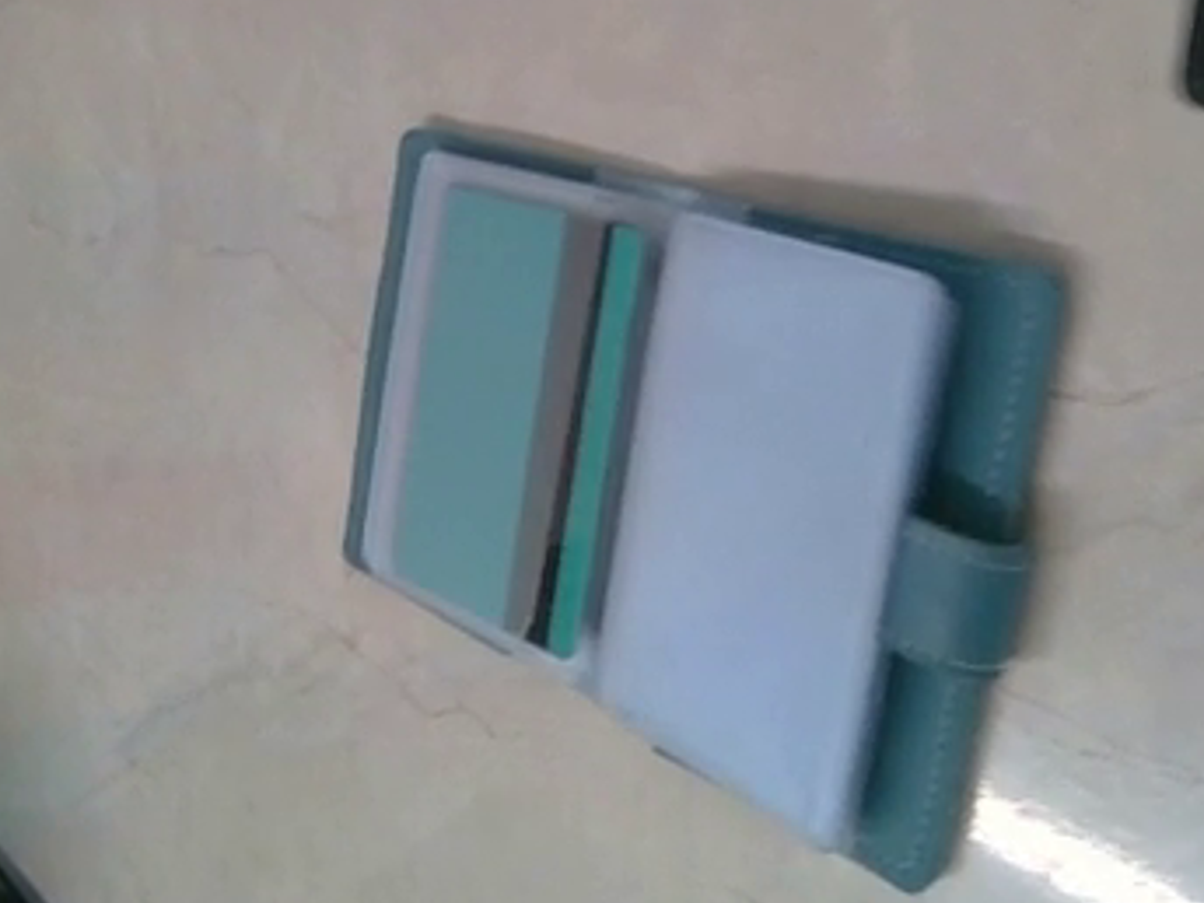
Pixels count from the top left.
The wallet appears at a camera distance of 243 mm.
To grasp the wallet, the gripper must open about 99 mm.
